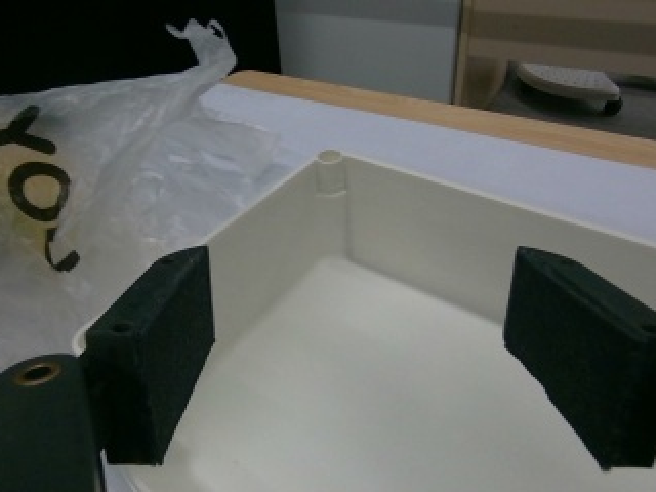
I want to know how far the spot at column 419, row 378 is from the camera.
=> 24.8 cm
How far back is the spot at column 626, row 193 relative to the tray at column 462, row 247, as seen by the camera?
=> 9.6 cm
Compared with the spot at column 251, row 97, is the spot at column 433, row 238 closer to the camera? Yes or no?
=> yes
What is the true 3D distance from the tray at column 462, row 247 to the spot at column 587, row 64?
=> 128.8 cm
